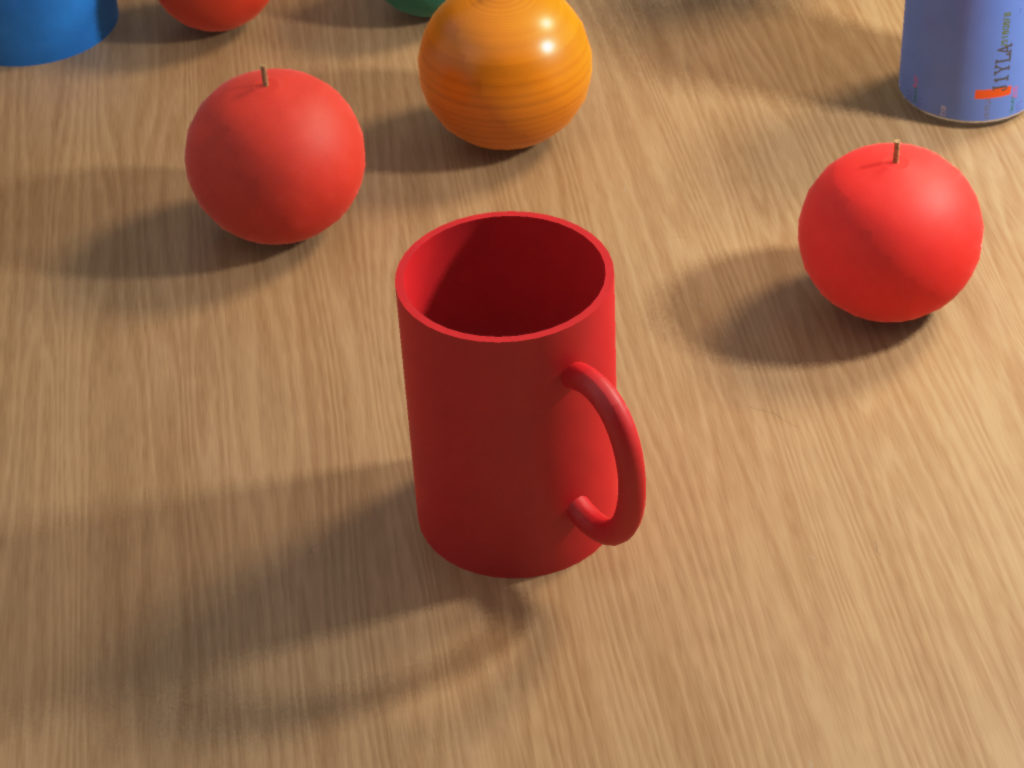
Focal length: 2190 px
In this picture, how far from the camera is the mug seen at (516, 397)?
(a) 76 centimeters
(b) 125 centimeters
(c) 338 centimeters
(d) 205 centimeters
Answer: a
What's the end-to-end length of the mug seen at (516, 397)?
(a) 14 centimeters
(b) 9 centimeters
Answer: a
